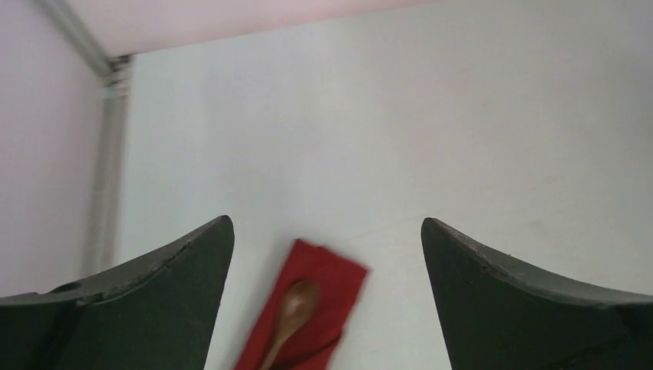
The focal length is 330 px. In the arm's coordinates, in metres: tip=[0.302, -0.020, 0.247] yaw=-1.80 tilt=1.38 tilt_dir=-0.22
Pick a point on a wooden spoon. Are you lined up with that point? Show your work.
Wooden spoon: pixel (300, 300)
Where the gripper would land if it went straight down: (336, 306)
Gap right in the image: about -0.036 m
Gap up in the image: about 0.004 m
Image right, in the arm's axes = (cos(yaw), sin(yaw)) = (cos(-1.80), sin(-1.80)) = (-0.227, -0.974)
Image up, in the arm's axes = (-sin(yaw), cos(yaw)) = (0.974, -0.227)
Move = gap right * image right + gap up * image up = -0.036 * (-0.227, -0.974) + 0.004 * (0.974, -0.227) = (0.012, 0.034) m
New position = tip + move = (0.302, -0.020) + (0.012, 0.034) = (0.314, 0.014) m
Length of the move = sqrt(0.012^2 + 0.034^2) = 0.036 m
Lined up (within 0.02 m)? 0.036 >= 0.02, so no
